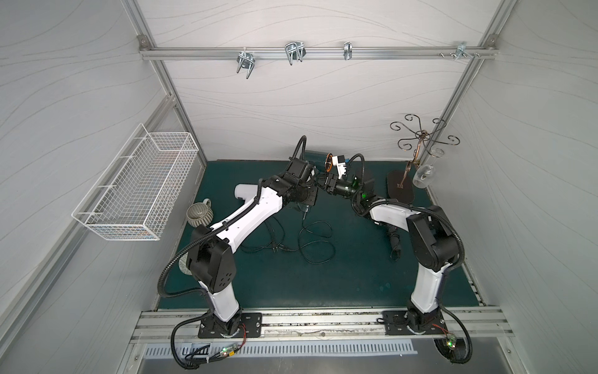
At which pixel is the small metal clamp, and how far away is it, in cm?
(347, 53), 79.8 cm
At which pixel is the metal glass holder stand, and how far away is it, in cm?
(424, 139), 88.5 cm
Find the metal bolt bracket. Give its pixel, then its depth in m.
(461, 50), 0.782 m
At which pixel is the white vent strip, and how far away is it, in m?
(184, 350), 0.712 m
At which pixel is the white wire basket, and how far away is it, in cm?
(138, 196), 70.1 cm
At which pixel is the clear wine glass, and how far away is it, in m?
(423, 174), 0.880 m
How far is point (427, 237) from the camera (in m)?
0.524
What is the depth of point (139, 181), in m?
0.734
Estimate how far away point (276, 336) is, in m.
0.735
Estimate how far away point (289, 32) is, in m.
0.801
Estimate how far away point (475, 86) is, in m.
0.914
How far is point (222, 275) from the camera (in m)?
0.466
